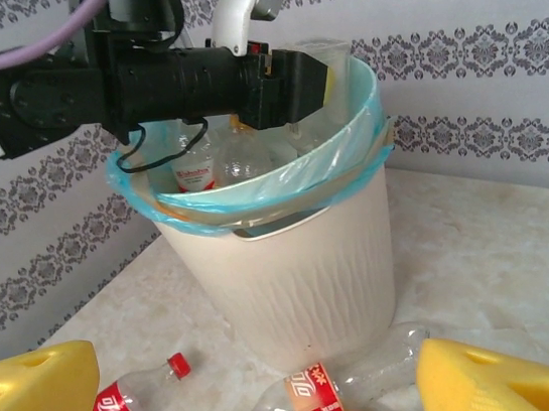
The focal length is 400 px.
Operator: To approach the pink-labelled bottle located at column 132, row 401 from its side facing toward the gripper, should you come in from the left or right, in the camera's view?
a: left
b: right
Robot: b: right
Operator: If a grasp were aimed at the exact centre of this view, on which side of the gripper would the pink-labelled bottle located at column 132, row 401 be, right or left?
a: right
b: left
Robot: b: left
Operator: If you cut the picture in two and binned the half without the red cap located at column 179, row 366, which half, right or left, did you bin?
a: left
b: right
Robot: b: right
